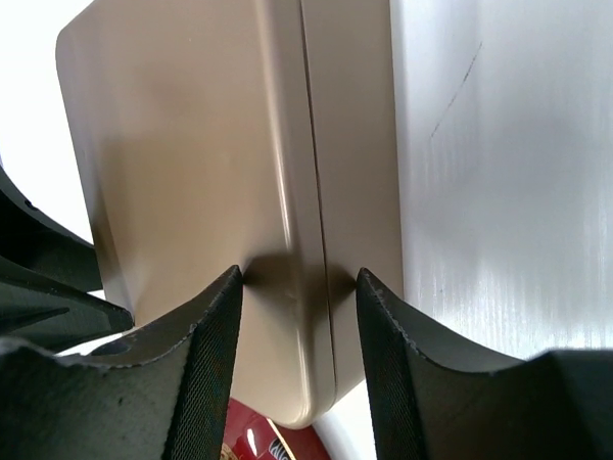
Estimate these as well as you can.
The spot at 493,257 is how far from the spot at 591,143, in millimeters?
Approximately 49 mm.
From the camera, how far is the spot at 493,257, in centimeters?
About 15 cm from the camera.
